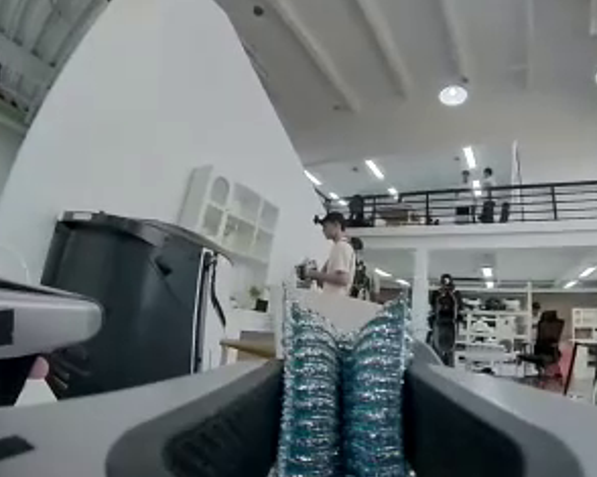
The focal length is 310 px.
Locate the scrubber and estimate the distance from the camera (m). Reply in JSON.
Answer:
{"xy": [344, 429], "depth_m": 0.088}

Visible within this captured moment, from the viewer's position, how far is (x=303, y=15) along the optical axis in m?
4.428

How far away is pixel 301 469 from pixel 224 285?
138.3 centimetres

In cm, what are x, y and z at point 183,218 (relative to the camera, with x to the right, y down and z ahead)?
(-95.7, -16.1, 254.3)

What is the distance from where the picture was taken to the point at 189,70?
8.024ft

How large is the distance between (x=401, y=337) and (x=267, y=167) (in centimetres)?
341.5

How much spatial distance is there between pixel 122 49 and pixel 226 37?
71.31 inches

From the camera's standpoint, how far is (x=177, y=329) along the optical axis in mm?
1120

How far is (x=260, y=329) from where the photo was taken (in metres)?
2.954

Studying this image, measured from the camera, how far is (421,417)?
0.079 m

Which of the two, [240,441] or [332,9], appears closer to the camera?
[240,441]

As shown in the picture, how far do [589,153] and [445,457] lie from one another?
651.7cm

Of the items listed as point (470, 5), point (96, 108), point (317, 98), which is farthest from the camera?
point (317, 98)

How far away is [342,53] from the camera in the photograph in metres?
5.013

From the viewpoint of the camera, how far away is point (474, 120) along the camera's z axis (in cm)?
487.6

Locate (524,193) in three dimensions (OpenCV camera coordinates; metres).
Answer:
(3.985, -0.770, 4.478)

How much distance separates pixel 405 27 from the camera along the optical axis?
13.584 feet

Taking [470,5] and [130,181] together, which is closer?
[130,181]
